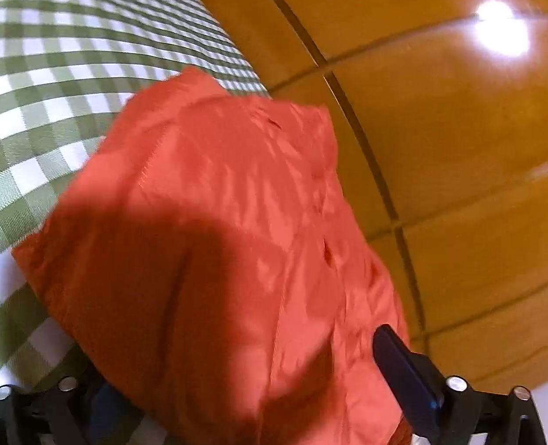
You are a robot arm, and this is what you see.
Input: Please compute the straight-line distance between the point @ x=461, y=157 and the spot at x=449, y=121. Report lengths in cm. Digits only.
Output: 8.6
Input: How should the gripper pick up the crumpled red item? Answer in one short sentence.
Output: Pinch a raised fold of the fabric and lift it slowly.
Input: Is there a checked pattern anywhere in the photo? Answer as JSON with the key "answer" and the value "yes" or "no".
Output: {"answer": "yes"}
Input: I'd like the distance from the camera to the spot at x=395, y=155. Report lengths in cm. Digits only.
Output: 54.6
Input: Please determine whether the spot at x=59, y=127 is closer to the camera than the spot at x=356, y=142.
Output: Yes.
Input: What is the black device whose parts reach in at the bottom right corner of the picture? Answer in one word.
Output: gripper
